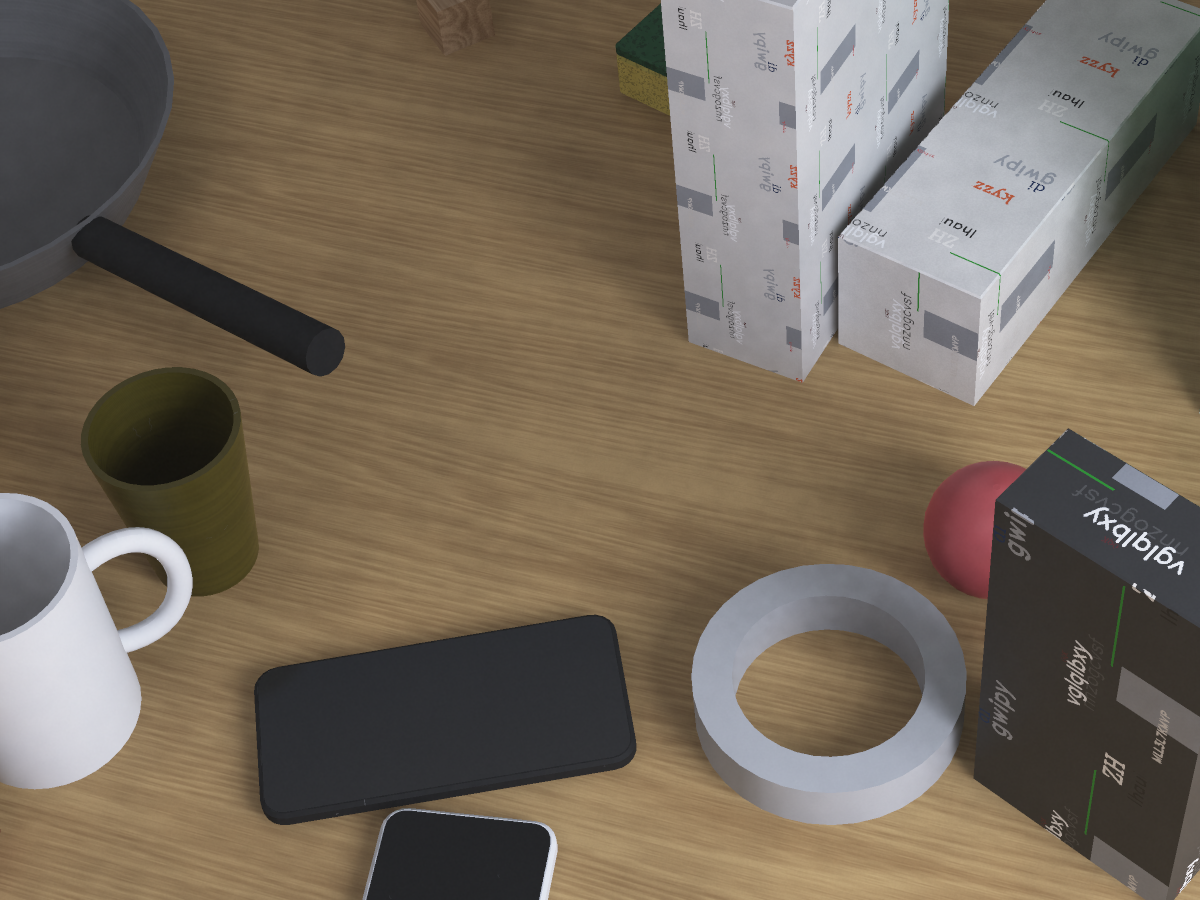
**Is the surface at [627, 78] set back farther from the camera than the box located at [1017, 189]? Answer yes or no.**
yes

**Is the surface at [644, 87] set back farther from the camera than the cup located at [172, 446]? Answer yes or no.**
yes

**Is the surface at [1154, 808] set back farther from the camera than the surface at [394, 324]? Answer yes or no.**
no

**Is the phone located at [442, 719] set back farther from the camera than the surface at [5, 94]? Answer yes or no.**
no

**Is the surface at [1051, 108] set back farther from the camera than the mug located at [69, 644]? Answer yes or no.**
yes

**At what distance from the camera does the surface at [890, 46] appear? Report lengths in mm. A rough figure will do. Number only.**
979

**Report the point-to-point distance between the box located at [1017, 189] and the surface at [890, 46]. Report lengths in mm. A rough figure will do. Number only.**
85

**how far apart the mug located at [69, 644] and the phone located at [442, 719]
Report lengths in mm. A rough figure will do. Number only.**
151

